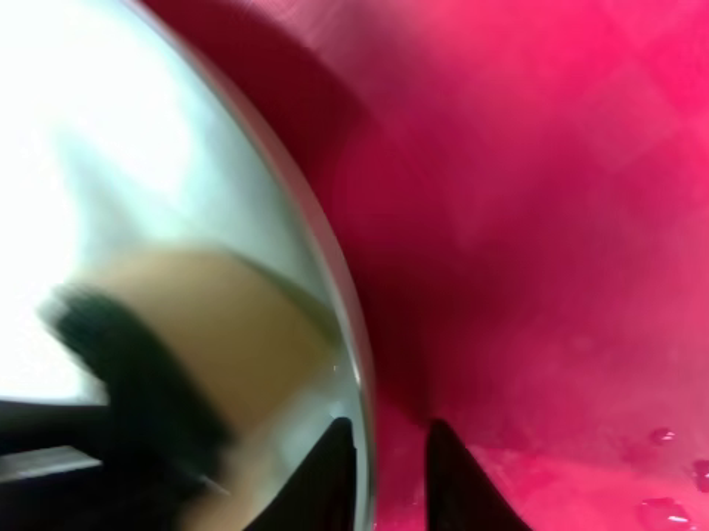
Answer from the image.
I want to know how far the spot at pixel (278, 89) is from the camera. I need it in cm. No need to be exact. I'd estimate 9 cm.
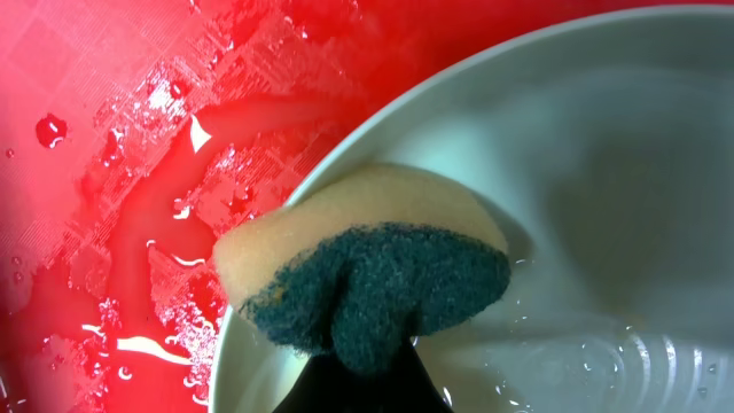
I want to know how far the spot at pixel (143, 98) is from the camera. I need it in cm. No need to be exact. I'd estimate 9 cm.
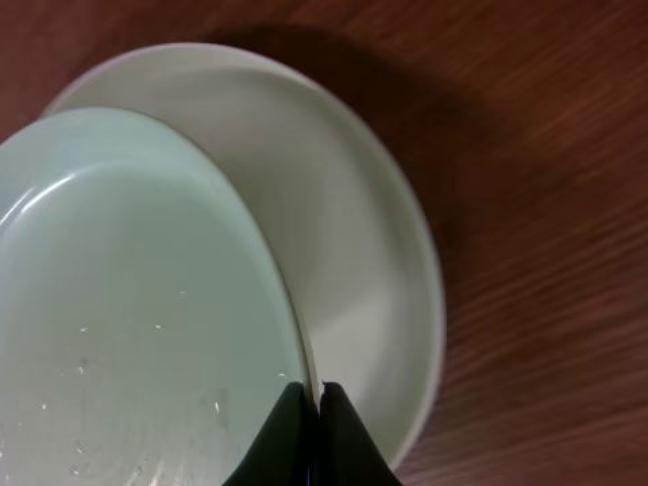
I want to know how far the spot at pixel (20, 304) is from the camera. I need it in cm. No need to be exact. I'd estimate 16 cm.
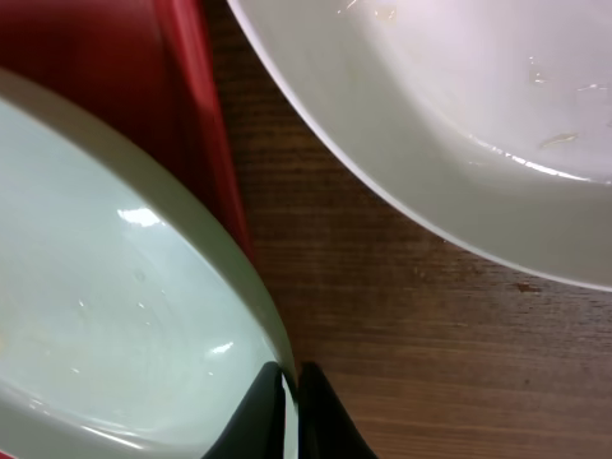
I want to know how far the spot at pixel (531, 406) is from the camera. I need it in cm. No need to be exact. I'd estimate 15 cm.
